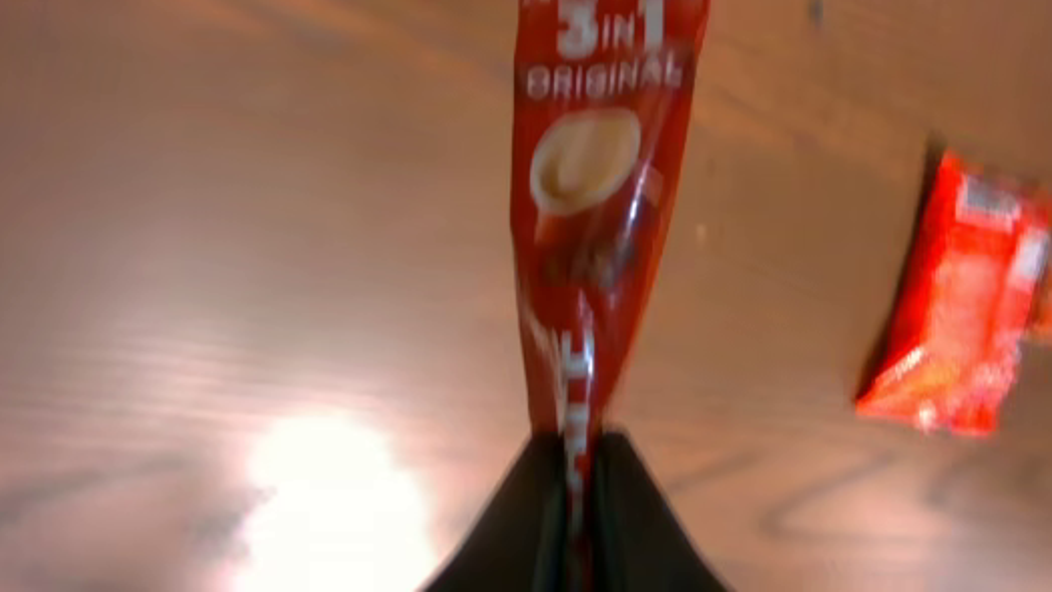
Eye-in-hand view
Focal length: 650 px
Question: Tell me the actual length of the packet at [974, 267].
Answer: The physical length of the packet at [974, 267] comes to roughly 170 mm.

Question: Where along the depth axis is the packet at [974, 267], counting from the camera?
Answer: Along the camera's viewing axis, the packet at [974, 267] is 396 mm out.

